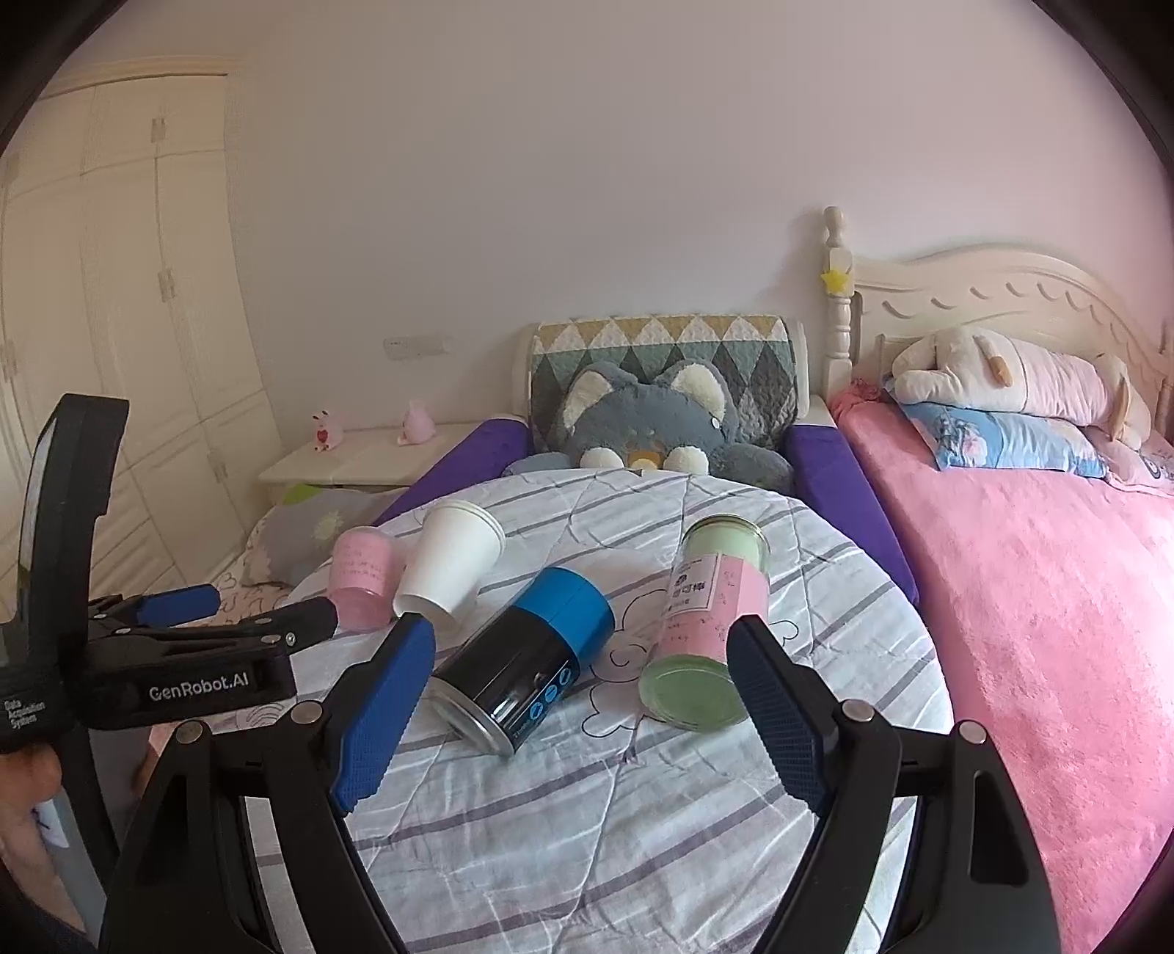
Would you say the grey plush cat or the white paper cup is farther from the camera?
the grey plush cat
If you measured straight from the grey plush cat at [679, 422] to the blue lid at [560, 597] with a ruler, what would you get, in cm?
73.0 cm
If I'm looking through this camera, how far away is the blue lid at [560, 597], in cm?
26.3 cm
